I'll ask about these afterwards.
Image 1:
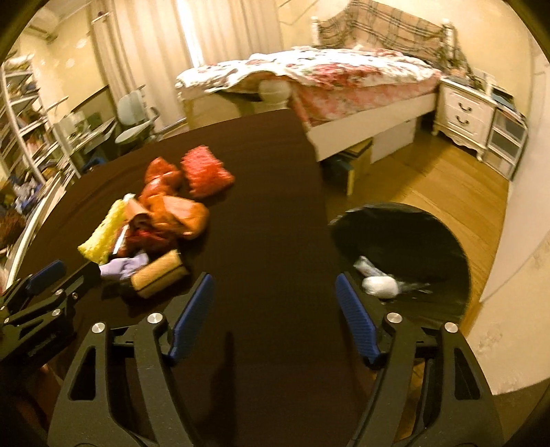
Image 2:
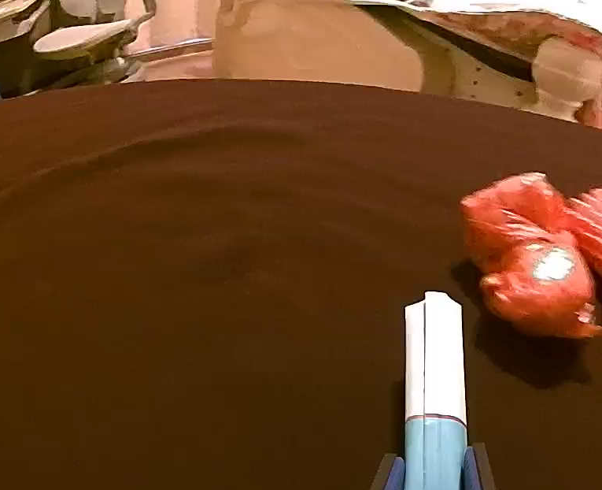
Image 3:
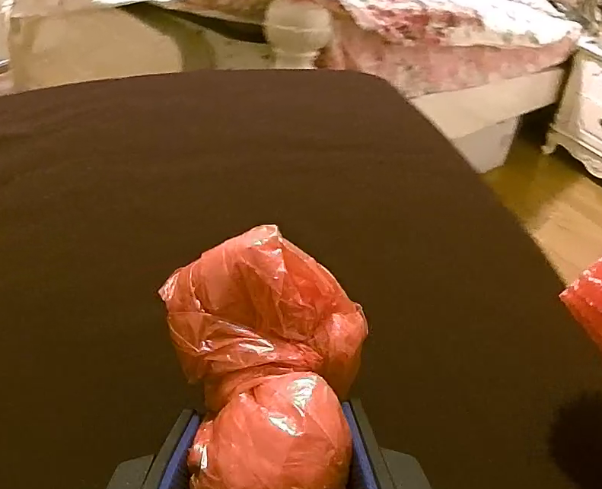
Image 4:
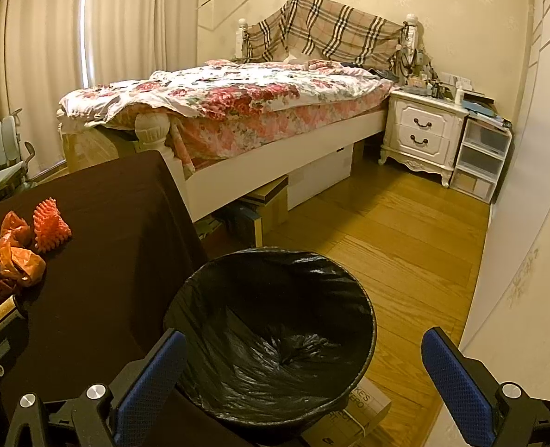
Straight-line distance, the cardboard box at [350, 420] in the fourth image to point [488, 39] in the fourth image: 235.2 cm.
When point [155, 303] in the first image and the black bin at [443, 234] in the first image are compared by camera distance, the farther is the black bin at [443, 234] in the first image.
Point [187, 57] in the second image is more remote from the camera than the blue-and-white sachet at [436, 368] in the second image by 245.7 cm.
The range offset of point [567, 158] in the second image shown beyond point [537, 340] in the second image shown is 13.7 cm.
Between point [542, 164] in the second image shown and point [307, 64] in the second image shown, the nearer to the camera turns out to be point [542, 164] in the second image shown.
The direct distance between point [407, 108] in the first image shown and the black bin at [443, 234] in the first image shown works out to 117.5 cm.
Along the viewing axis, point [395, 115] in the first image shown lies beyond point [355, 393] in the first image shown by 89.1 cm.
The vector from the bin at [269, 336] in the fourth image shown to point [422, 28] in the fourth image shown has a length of 231.7 cm.
